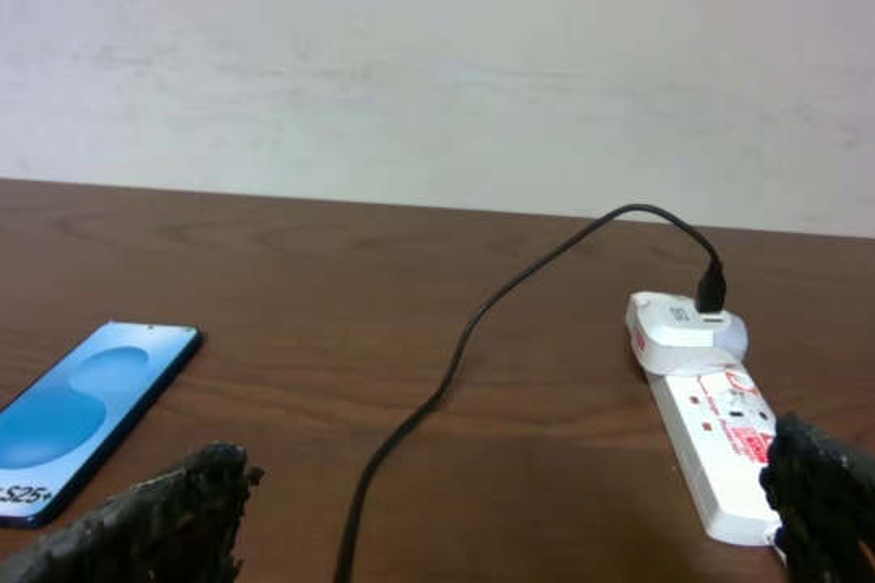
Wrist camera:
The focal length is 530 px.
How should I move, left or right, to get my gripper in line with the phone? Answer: left
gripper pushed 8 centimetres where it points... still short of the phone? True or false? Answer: true
